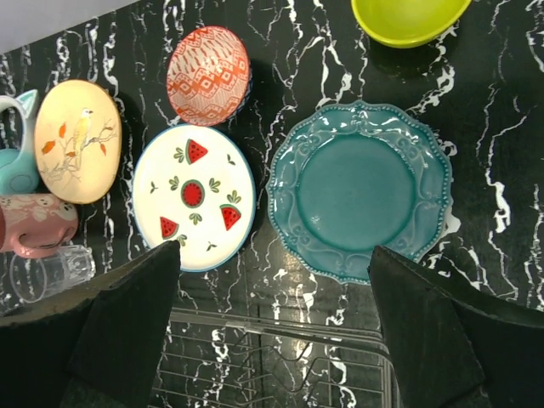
How far ahead of your fingertips is the glossy yellow-green bowl at (x=397, y=23), counting only the way the gripper faces? Roughly is fine.
30 cm from the fingertips.
Side offset from my fingertips to the white watermelon-print plate at (x=193, y=189)? Roughly is fine.
Around 11 cm to the left.
Along the approach direction, how far must the gripper still advance to reach the teal plate at (x=359, y=182)? Roughly is fine.
19 cm from the fingertips.
if the hand moves 20 cm straight ahead, does it still fall short of the white watermelon-print plate at (x=193, y=189)
yes
left or right to line up w/ the teal plate at (x=359, y=182)?
Right, no doubt.
